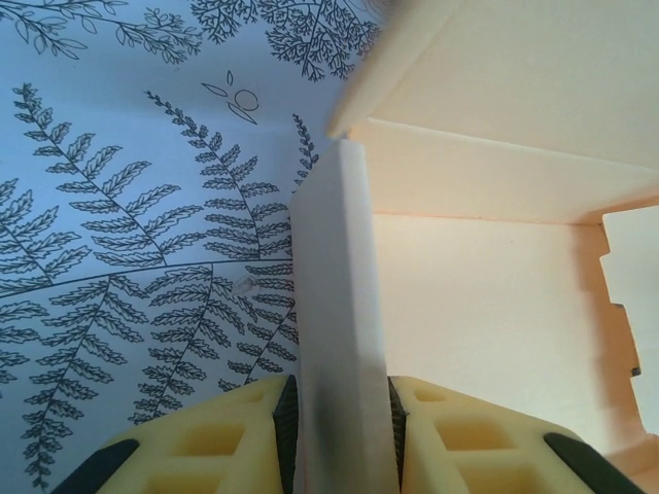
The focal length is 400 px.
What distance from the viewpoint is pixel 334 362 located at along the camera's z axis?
3.29 inches

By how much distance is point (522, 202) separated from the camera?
0.452 ft

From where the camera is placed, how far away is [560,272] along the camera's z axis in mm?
157

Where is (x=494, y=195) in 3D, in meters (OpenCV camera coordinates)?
(0.052, -0.017, 0.129)

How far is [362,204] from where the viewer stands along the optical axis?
0.257 feet

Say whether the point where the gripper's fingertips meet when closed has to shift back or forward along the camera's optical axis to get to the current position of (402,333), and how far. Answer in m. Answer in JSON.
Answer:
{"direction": "forward", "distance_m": 0.030}

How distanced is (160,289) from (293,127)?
6.5 cm

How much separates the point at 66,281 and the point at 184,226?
0.098 ft

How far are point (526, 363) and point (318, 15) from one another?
145 mm

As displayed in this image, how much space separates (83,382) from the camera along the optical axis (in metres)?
0.089

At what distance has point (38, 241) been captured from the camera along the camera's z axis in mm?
93

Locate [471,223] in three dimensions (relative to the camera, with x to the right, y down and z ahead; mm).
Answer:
(50, -9, 144)

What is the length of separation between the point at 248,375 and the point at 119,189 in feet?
0.191

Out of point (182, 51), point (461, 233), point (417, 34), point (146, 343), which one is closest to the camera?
point (417, 34)

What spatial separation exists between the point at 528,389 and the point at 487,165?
3.21 inches

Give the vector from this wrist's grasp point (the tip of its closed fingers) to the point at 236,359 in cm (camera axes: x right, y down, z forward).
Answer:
(-2.7, -0.5, 1.0)

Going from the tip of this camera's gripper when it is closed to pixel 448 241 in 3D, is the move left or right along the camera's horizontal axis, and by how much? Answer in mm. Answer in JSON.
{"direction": "right", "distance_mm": 38}

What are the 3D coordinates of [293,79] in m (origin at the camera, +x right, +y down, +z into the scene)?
(-0.013, -0.056, 0.133)

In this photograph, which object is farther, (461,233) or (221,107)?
(461,233)

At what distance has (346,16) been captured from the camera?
0.494ft

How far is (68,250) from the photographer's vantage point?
0.310 feet

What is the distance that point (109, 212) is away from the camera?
3.95 inches

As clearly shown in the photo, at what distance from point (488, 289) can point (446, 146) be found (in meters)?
0.063

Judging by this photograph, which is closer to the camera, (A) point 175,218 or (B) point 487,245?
(A) point 175,218

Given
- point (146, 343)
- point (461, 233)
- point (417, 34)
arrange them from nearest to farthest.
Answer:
point (417, 34)
point (146, 343)
point (461, 233)

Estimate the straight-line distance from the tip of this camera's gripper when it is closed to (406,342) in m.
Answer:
0.037

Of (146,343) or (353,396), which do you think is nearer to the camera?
(353,396)
